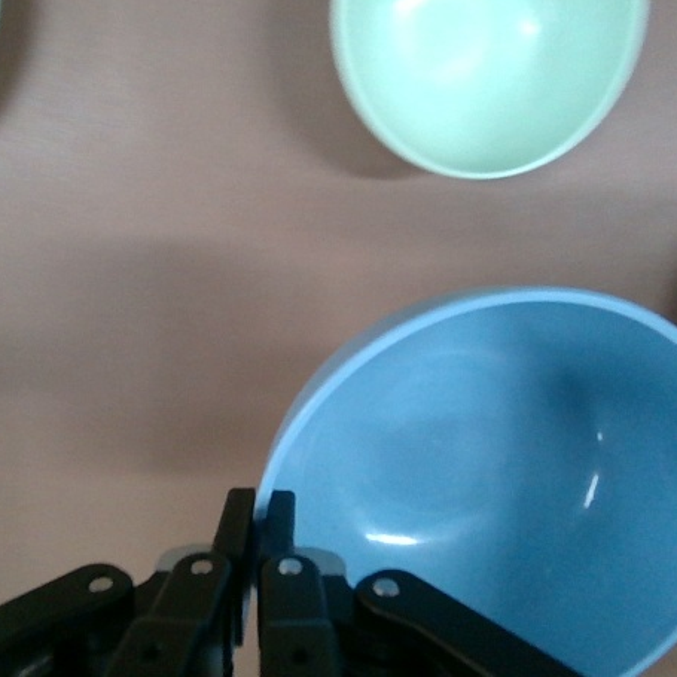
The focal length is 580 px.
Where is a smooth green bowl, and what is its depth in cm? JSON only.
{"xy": [481, 70], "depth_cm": 29.2}
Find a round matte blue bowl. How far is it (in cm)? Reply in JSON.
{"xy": [534, 450], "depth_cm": 19.1}
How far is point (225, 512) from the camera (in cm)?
14.7
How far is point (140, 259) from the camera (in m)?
0.315
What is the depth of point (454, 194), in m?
0.319
